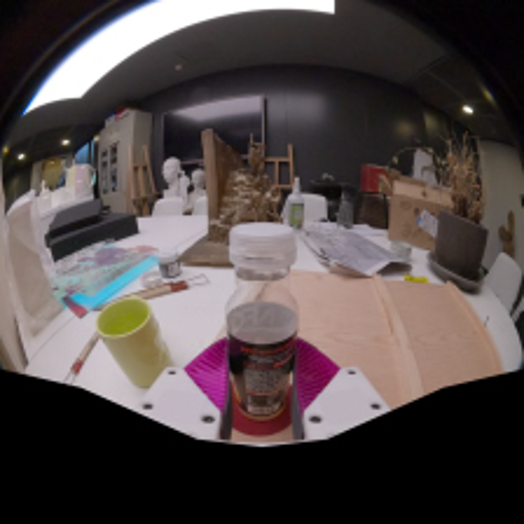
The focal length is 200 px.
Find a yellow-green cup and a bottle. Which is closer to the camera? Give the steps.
Yellow-green cup: at (139, 352), depth ≈ 17.5 cm
Bottle: at (260, 314), depth ≈ 10.1 cm
Depths: 10.1 < 17.5
Closer: bottle
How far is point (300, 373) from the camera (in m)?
0.10
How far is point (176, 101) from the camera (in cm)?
207.0
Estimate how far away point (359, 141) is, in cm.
196.8
